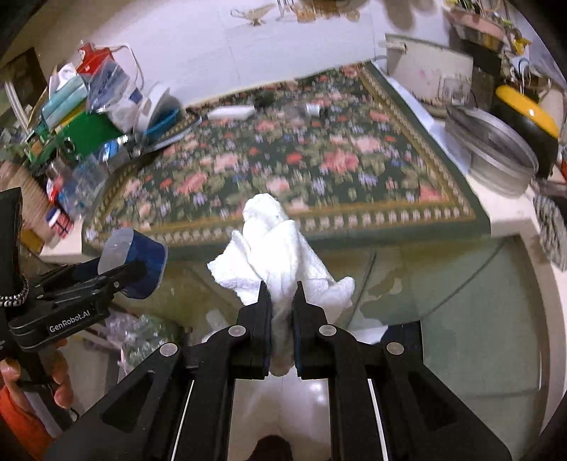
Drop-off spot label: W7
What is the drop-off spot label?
The drop-off spot label is W7.
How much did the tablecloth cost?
Can't tell from the photo.
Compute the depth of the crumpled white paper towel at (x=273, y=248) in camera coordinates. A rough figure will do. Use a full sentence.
The crumpled white paper towel at (x=273, y=248) is at a depth of 12 cm.
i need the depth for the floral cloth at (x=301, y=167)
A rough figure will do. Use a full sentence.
The floral cloth at (x=301, y=167) has a depth from the camera of 33 cm.
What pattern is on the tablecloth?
Pink flowers with green leaves.
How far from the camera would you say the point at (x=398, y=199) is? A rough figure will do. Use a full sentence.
The range from the camera to the point at (x=398, y=199) is 25 cm.
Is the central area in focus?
Yes, it looks fairly sharp.
